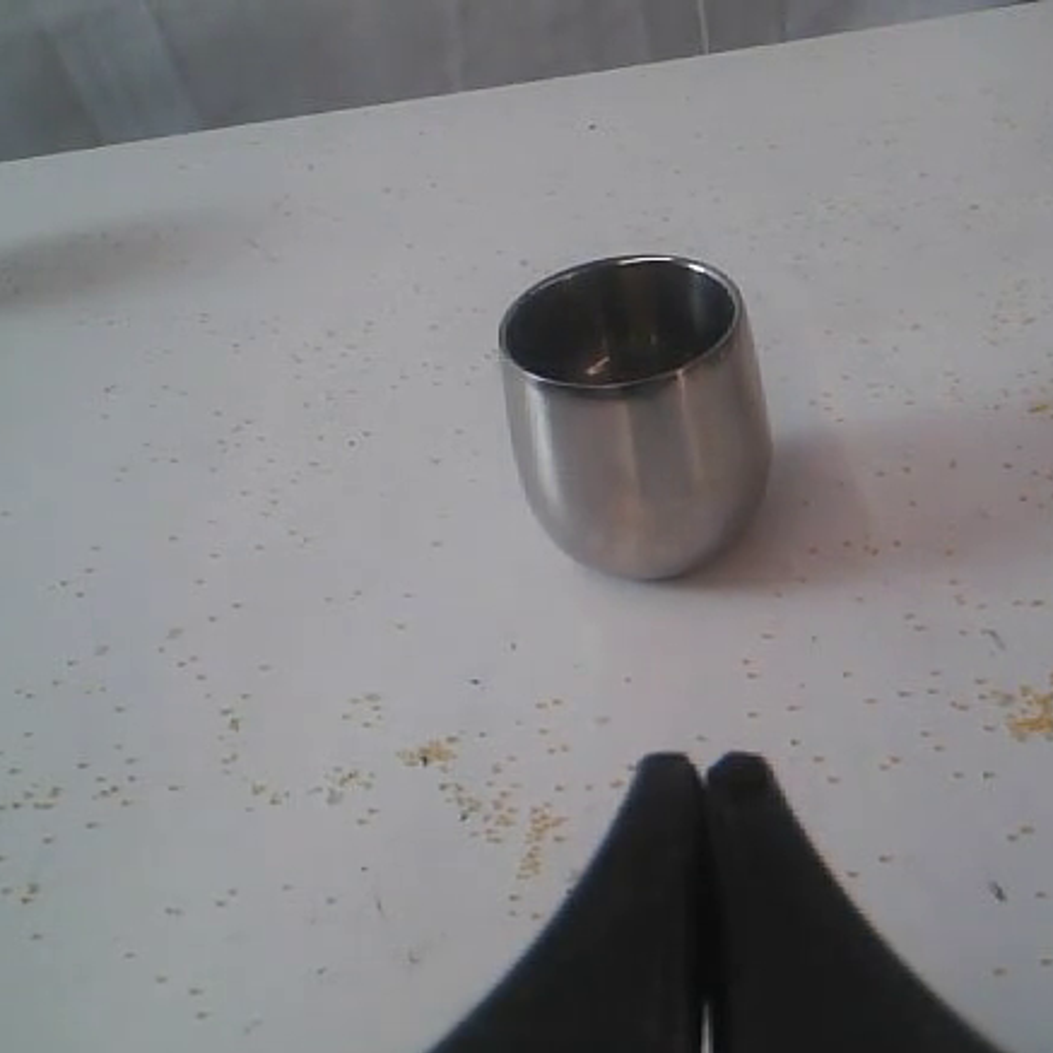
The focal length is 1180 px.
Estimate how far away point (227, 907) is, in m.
0.287
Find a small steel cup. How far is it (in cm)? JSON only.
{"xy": [637, 422], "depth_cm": 30.7}
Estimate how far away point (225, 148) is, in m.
0.654
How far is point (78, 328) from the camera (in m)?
0.513
